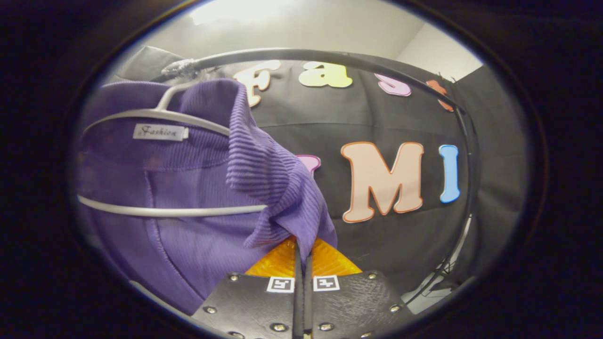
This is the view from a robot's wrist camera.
The estimated depth of point (x=326, y=83) from the camera is 21 in.
The distance from the camera to point (x=288, y=134) comes out to 20 in.
The image puts point (x=379, y=265) at a depth of 17 in.
Out of point (x=294, y=236) and point (x=286, y=117), the one further from the camera is point (x=286, y=117).
